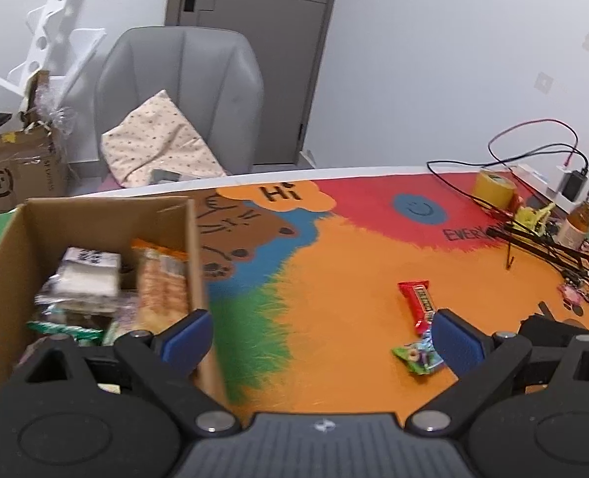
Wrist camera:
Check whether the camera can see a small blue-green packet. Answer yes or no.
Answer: yes
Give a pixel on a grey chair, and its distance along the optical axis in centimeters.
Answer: 179,94, 97.1 cm
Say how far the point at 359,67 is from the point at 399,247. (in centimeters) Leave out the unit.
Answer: 141.4
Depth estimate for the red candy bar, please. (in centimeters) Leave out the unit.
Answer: 36.6
